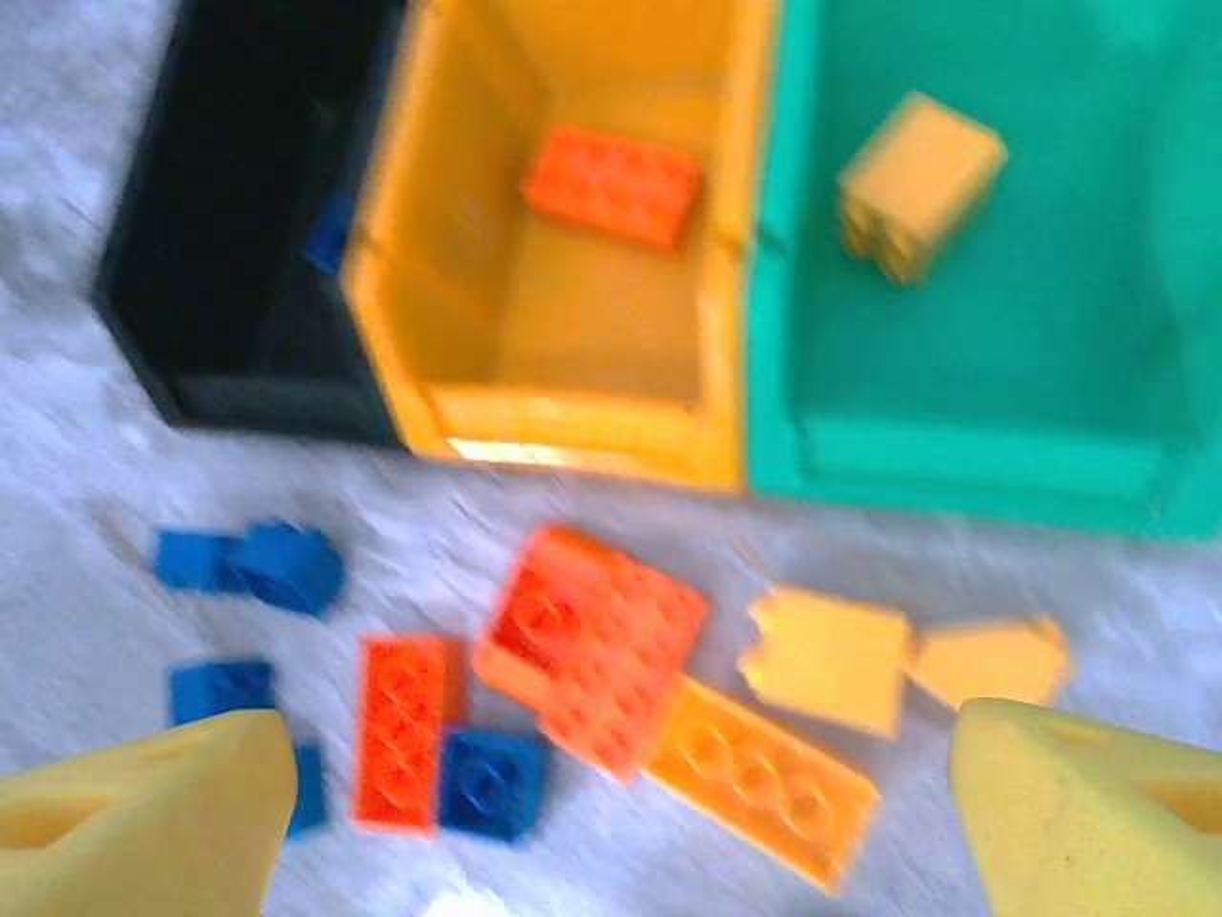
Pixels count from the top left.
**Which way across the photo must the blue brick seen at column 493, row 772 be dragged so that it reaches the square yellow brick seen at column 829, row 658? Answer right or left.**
right

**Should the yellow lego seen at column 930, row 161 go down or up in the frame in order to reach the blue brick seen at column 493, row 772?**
down

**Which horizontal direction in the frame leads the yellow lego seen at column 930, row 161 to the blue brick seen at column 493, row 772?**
left

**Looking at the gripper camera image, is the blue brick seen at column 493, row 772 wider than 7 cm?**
no

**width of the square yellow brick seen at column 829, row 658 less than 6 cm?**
yes

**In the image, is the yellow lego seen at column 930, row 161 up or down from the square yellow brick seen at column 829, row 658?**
up

